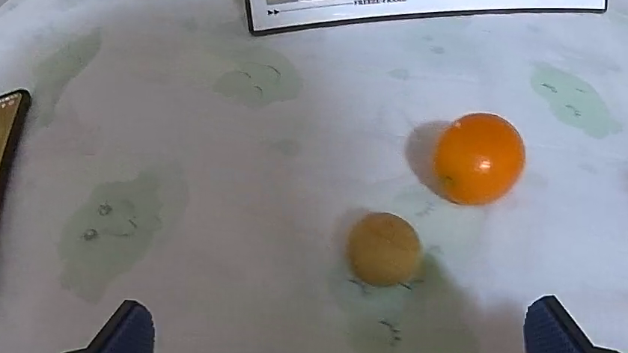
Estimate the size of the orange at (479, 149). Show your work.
True size: about 3.7 cm
Endpoints: (479, 113), (479, 204)
Size in the image = 204 - 113 = 91 px
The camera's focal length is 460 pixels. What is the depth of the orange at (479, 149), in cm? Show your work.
Distance = focal length * true size / size in the image = 460 * 3.7 / 91 = 18.7 cm
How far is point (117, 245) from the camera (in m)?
0.174
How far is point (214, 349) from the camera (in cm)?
14.4
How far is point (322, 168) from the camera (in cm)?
20.4
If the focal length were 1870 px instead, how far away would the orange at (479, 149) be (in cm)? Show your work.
Distance = focal length * true size / size in the image = 1870 * 3.7 / 91 = 76.0 cm
